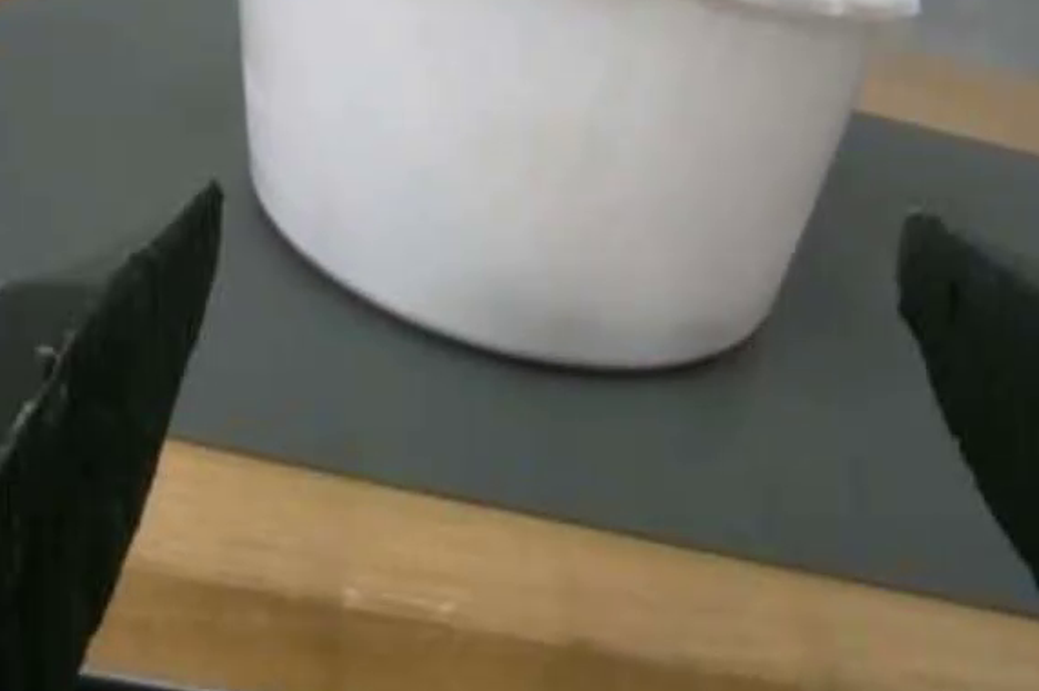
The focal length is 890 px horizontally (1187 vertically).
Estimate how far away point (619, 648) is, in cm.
19.7
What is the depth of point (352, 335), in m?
0.26
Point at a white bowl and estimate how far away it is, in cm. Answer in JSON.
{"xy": [554, 80], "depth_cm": 21.4}
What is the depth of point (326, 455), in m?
0.22
